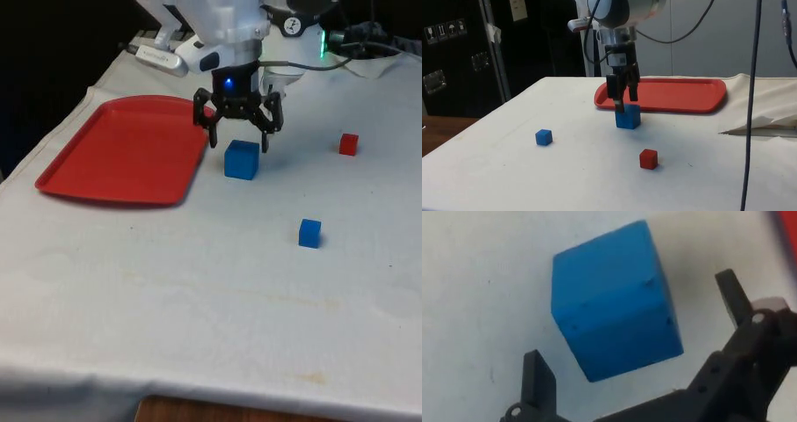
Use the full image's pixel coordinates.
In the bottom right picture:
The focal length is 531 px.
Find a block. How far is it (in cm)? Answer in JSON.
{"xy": [616, 298], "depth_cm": 23.4}
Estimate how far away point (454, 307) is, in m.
0.30
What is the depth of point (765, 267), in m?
0.28
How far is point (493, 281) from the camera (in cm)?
28.7
